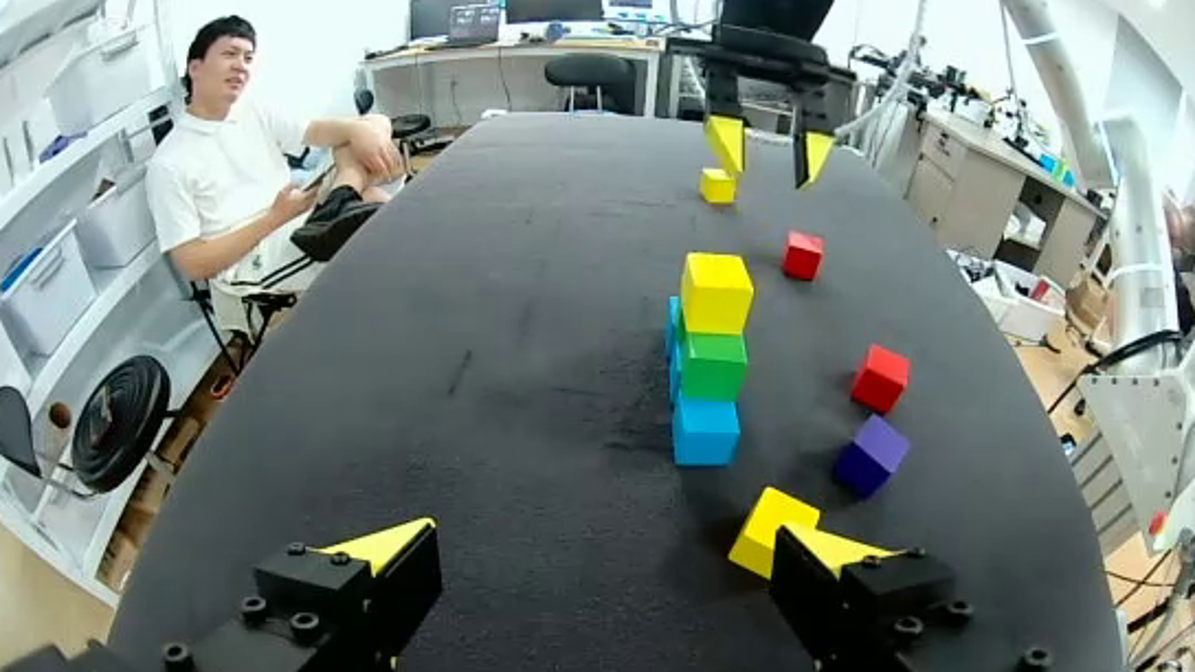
What does the green cube near (710, 359) measure across, in cm? Number only.
=> 3.2
What does the yellow cube near (717, 288) measure across, in cm? Number only.
=> 3.5
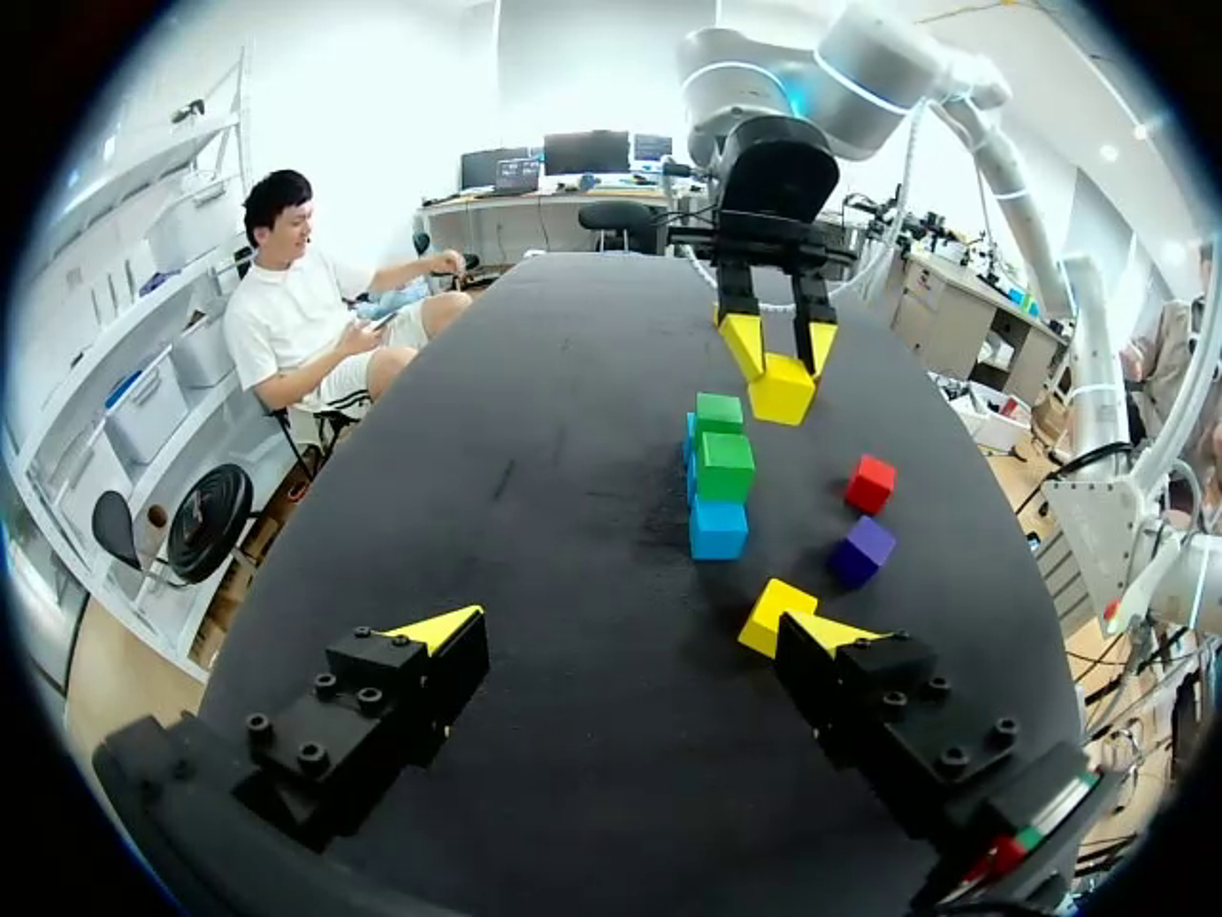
What does the end blue cube near (718, 524) measure across, in cm? Number only.
=> 3.4
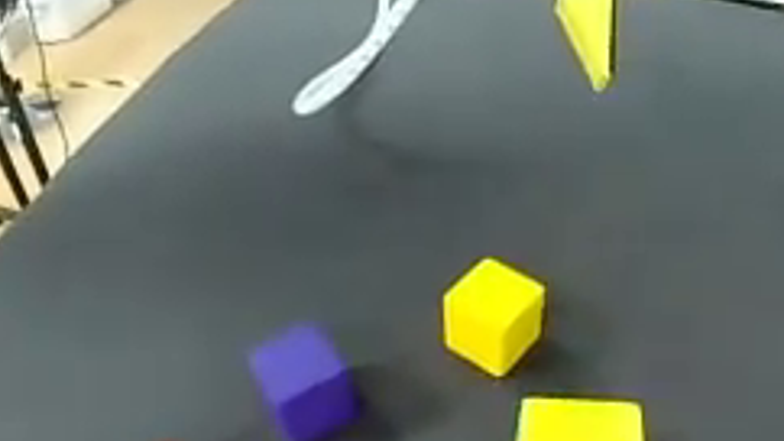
What does the blue cube near (299, 371) measure across, in cm? Number only.
=> 3.1
